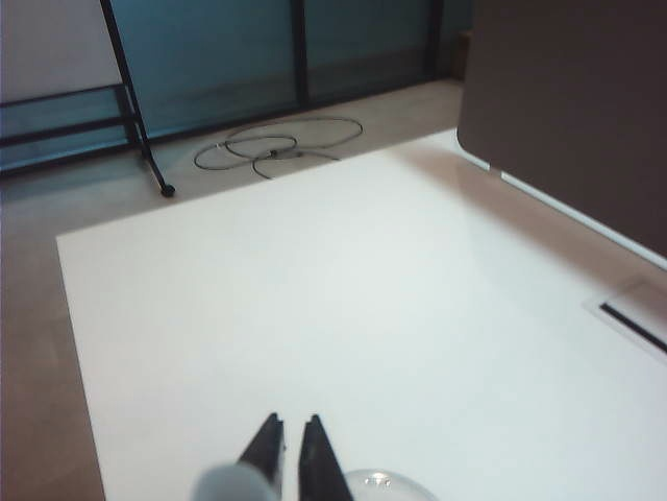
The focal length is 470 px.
Depth of pixel (360, 115) from the viewer?
2841 millimetres
Range to pixel (85, 150)?
2382 millimetres
Estimate the distance between the camera and pixel (617, 94).
607 millimetres
Work out how far pixel (192, 419) is from the camera's viewpoint.
470 millimetres
What's the camera's distance to pixel (503, 434)?
452 millimetres
